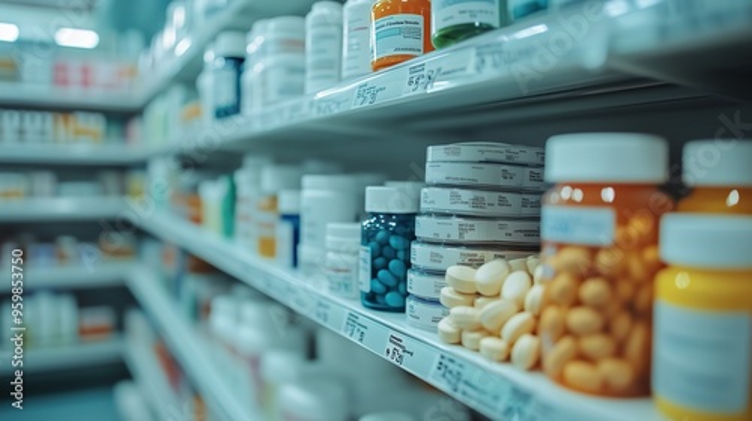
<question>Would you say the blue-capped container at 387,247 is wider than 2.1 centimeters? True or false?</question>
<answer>true</answer>
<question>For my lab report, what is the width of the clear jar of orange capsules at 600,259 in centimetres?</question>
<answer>That'd be about 5.5 centimeters.</answer>
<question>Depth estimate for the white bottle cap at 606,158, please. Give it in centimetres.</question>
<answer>Maybe 39.4 centimeters.</answer>
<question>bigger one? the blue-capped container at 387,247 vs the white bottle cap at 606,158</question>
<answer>That would be the blue-capped container.</answer>
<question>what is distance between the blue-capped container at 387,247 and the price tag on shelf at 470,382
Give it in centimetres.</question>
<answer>Somewhere around 14.1 centimeters.</answer>
